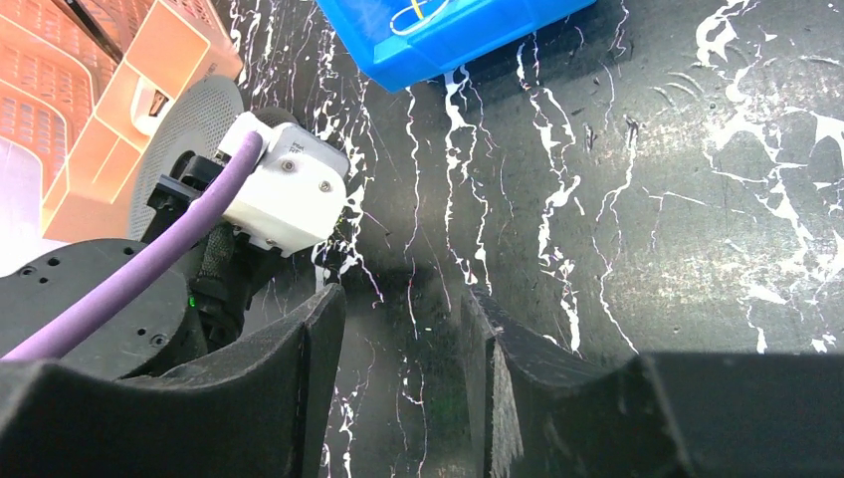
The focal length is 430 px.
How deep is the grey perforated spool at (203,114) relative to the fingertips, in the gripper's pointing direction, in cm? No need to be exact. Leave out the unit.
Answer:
26
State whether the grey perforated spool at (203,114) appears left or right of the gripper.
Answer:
left
